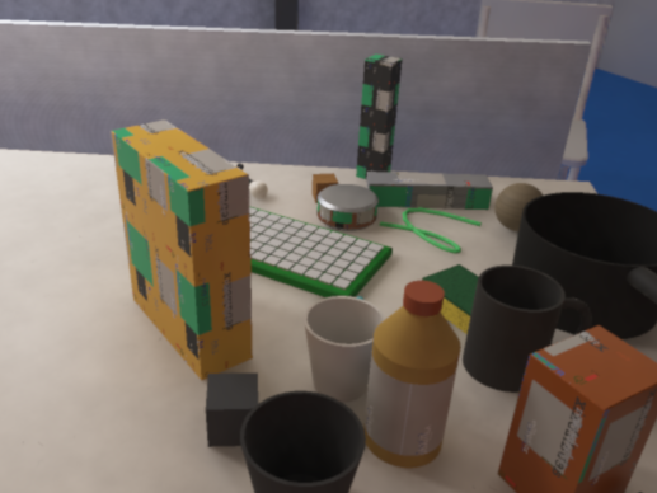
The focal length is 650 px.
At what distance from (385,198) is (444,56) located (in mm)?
356

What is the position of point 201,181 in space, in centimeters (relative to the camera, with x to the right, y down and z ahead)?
(-10.6, -5.5, 53.5)

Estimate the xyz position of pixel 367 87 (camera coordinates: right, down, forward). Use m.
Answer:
(0.058, -0.237, 0.971)

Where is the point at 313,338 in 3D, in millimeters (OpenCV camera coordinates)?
(-14, 82, 575)

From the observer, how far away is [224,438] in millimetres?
550

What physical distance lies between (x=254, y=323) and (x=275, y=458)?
8.42 inches

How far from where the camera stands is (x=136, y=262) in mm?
680

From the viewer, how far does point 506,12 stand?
2.311 m

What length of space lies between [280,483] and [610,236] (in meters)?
0.570

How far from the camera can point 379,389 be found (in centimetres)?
52.3

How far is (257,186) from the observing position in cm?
95.3

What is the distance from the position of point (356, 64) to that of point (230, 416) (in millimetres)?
804

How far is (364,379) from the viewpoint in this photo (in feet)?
1.971

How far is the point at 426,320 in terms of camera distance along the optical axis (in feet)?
1.624

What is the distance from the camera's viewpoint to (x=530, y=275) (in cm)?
65.0

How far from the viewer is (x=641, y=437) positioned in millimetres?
495
